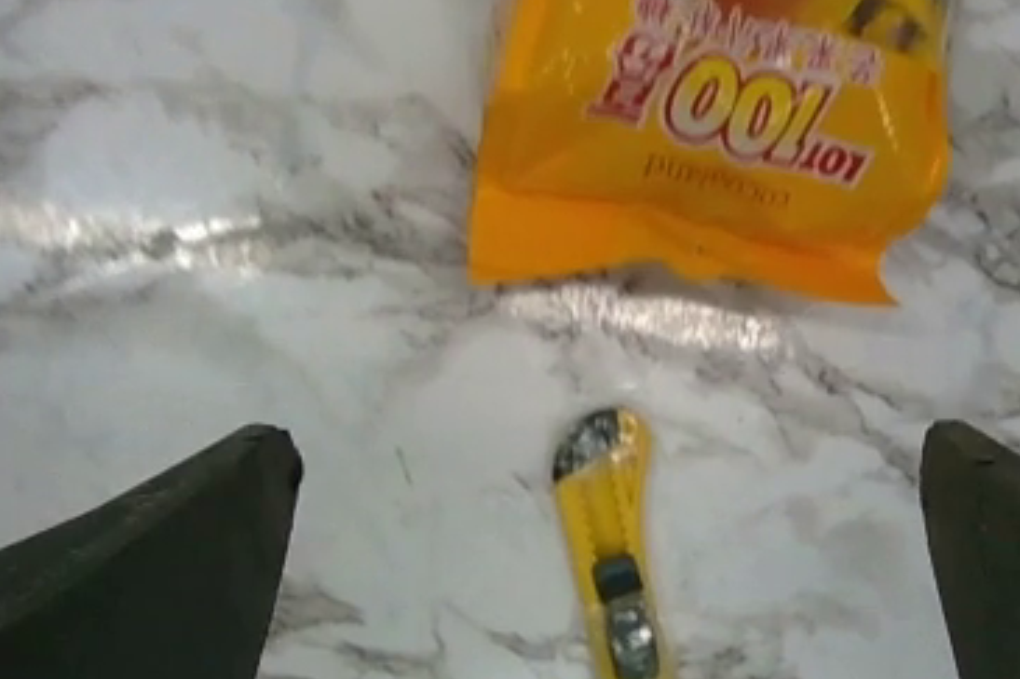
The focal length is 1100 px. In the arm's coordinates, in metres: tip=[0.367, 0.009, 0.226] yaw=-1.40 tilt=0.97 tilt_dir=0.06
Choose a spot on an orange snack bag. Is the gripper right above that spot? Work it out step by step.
Orange snack bag: at (716, 107)
Where the gripper would land: (530, 425)
Error right in the image ~ 0.045 m
Error up in the image ~ 0.085 m
Image right, in the arm's axes = (cos(yaw), sin(yaw)) = (cos(-1.40), sin(-1.40)) = (0.170, -0.985)
Image up, in the arm's axes = (-sin(yaw), cos(yaw)) = (0.985, 0.170)
Move = error right * image right + error up * image up = 0.045 * (0.170, -0.985) + 0.085 * (0.985, 0.170) = (0.091, -0.030) m
New position = tip + move = (0.367, 0.009) + (0.091, -0.030) = (0.458, -0.021) m
Distance to move = sqrt(0.091**2 + (-0.030)**2) = 0.096 m
Lined up (within 0.02 m)? 0.096 >= 0.02, so no
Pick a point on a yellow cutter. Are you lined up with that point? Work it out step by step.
Yellow cutter: at (599, 462)
Where the gripper would land: (530, 425)
Error right in the image ~ 0.021 m
Error up in the image ~ -0.012 m
Image right, in the arm's axes = (cos(yaw), sin(yaw)) = (cos(-1.40), sin(-1.40)) = (0.170, -0.985)
Image up, in the arm's axes = (-sin(yaw), cos(yaw)) = (0.985, 0.170)
Move = error right * image right + error up * image up = 0.021 * (0.170, -0.985) + (-0.012) * (0.985, 0.170) = (-0.008, -0.023) m
New position = tip + move = (0.367, 0.009) + (-0.008, -0.023) = (0.359, -0.014) m
Distance to move = sqrt((-0.008)**2 + (-0.023)**2) = 0.024 m
Lined up (within 0.02 m)? 0.024 >= 0.02, so no
